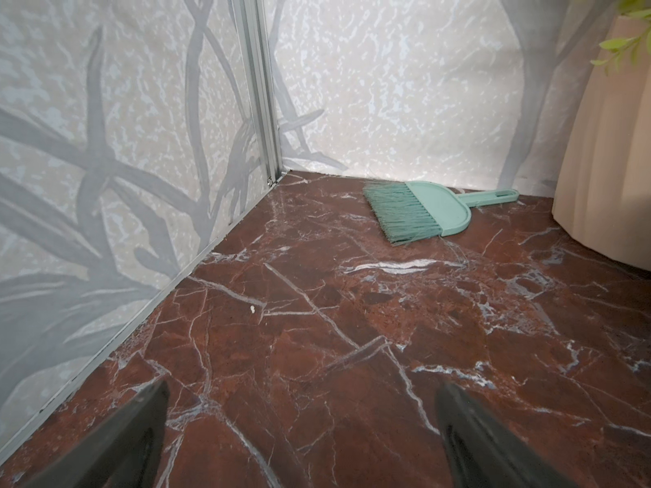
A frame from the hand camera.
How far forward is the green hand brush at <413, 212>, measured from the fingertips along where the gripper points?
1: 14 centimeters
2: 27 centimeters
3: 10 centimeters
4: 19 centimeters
2
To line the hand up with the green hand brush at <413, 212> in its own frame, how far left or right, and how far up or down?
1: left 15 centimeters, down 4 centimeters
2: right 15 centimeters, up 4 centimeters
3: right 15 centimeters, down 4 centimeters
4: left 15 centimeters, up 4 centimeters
3
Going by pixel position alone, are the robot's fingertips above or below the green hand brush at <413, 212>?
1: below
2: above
1
